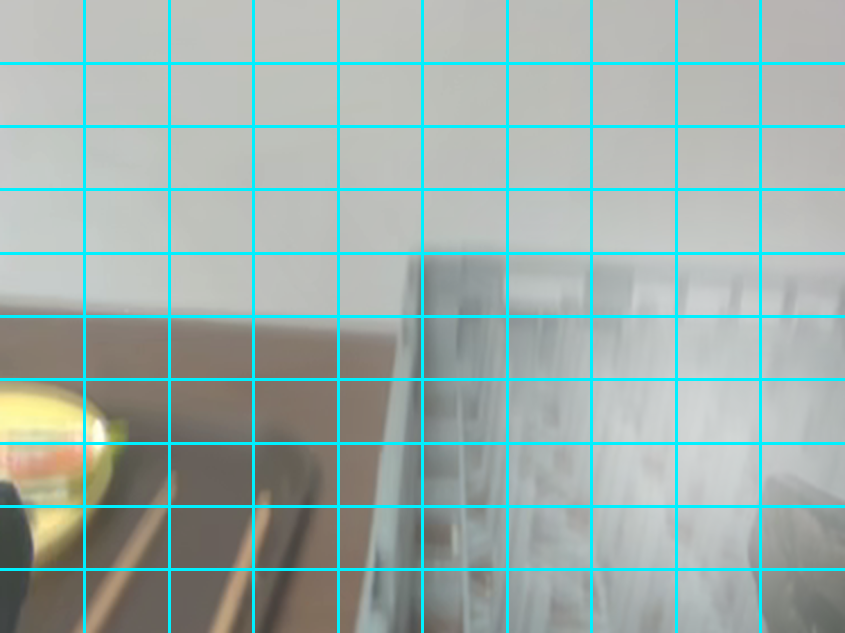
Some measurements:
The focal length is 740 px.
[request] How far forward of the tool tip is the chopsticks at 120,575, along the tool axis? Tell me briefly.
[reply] 19 centimeters.
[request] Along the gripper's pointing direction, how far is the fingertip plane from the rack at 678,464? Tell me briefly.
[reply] Around 28 centimeters forward.
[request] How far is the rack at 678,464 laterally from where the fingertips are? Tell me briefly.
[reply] Best guess: 18 centimeters to the right.
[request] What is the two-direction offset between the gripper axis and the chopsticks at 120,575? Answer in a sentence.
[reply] Shift it 13 centimeters to the left and 21 centimeters down.
